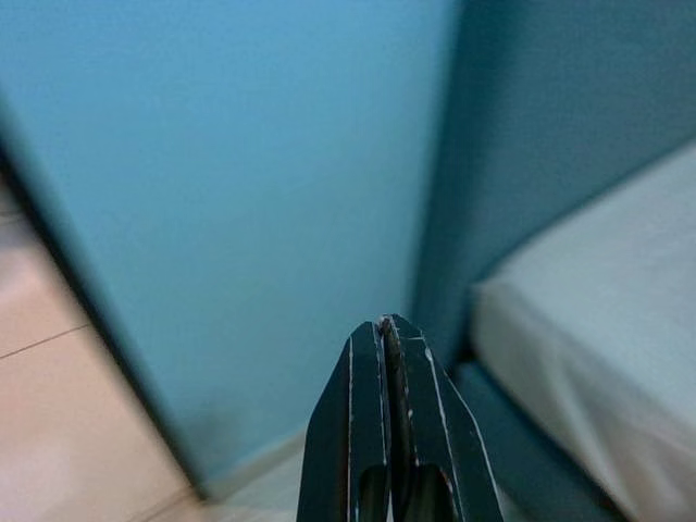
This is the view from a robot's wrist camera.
[INFO] the surface at (77, 174)-to-surface at (657, 393) depth gap: 117 millimeters
[INFO] estimated depth of the surface at (160, 117): 340 millimeters
[INFO] closer to viewer the surface at (84, 98) vs the surface at (85, 228): the surface at (84, 98)
